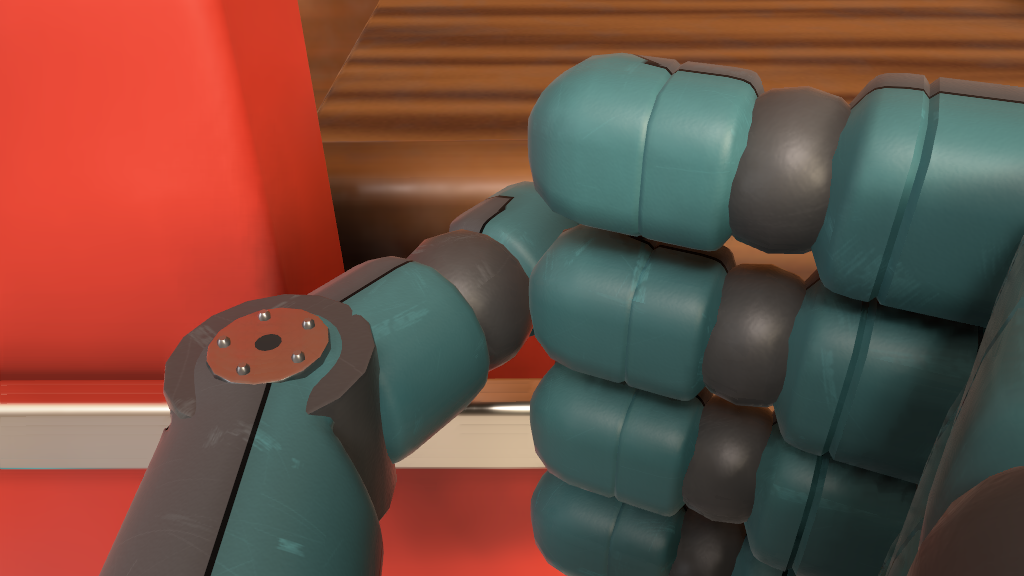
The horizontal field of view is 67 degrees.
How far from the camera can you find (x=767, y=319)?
0.112 meters

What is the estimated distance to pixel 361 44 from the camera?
19.83 inches

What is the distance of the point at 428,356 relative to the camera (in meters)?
0.129

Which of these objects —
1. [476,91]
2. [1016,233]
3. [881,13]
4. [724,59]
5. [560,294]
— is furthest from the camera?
[881,13]

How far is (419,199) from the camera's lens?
26.5 centimetres

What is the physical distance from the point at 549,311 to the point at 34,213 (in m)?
0.117

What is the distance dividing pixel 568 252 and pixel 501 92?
1.062ft

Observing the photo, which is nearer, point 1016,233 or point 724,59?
point 1016,233

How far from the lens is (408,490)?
215 millimetres

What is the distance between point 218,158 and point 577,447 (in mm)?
91

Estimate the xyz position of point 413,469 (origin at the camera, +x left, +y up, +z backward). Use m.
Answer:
(0.026, -0.049, -0.210)

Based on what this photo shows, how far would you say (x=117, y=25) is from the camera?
0.142 metres

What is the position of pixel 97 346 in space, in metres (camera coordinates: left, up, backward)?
(0.099, -0.014, -0.187)

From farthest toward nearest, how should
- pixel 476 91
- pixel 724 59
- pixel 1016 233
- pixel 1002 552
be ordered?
pixel 724 59
pixel 476 91
pixel 1016 233
pixel 1002 552

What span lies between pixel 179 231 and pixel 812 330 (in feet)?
0.424

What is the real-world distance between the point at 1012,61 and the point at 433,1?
382 millimetres

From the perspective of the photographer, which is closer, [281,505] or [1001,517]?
[1001,517]

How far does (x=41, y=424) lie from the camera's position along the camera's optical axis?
0.182 meters

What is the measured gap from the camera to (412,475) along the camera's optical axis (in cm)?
21.1

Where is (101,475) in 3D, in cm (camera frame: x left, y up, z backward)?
(11.2, -5.1, -21.3)

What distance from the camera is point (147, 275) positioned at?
0.174 metres

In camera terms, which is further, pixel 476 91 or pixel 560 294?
pixel 476 91

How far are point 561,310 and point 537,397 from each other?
1.06 inches
